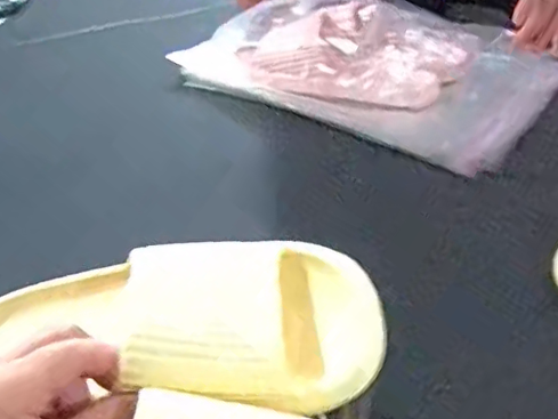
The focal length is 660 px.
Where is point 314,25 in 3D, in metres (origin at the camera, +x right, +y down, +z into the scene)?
(0.042, -0.219, 0.801)

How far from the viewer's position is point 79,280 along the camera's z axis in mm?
407

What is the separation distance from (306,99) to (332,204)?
0.133 meters

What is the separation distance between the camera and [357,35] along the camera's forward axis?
771 millimetres

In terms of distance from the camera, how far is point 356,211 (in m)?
0.687

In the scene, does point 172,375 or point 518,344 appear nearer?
point 172,375

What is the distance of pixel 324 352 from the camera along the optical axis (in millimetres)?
339

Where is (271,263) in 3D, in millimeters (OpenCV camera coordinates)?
(-4, 30, 366)

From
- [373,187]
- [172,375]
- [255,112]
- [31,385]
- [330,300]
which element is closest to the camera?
[31,385]

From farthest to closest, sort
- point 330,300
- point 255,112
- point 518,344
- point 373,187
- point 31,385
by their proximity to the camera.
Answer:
point 255,112 → point 373,187 → point 518,344 → point 330,300 → point 31,385

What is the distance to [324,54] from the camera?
748 mm

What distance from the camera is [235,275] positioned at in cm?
35.9

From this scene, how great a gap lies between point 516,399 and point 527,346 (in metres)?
0.044

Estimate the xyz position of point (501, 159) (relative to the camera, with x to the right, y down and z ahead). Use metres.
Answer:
(0.224, -0.050, 0.679)

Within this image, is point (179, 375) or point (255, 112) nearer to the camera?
point (179, 375)

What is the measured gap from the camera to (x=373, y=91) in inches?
28.20

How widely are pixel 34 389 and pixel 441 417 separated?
371 mm

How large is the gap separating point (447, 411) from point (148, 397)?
1.098 feet

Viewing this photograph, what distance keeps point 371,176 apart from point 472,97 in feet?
0.575

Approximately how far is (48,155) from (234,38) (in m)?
0.282

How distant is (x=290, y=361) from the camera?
333 mm

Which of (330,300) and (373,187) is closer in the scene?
(330,300)

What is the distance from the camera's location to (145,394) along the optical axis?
297mm
